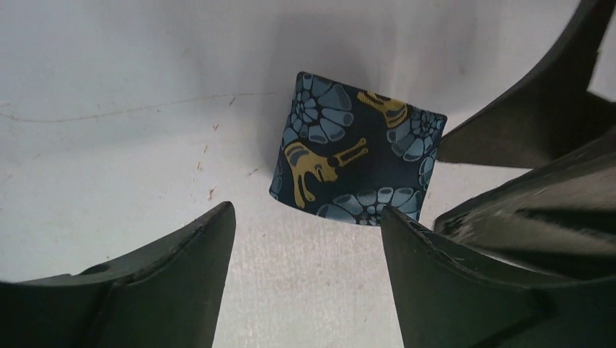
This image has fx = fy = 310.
* **the fabric at (362, 139)_width:** 86 mm.
* **camera depth of the fabric at (362, 139):** 157 mm.
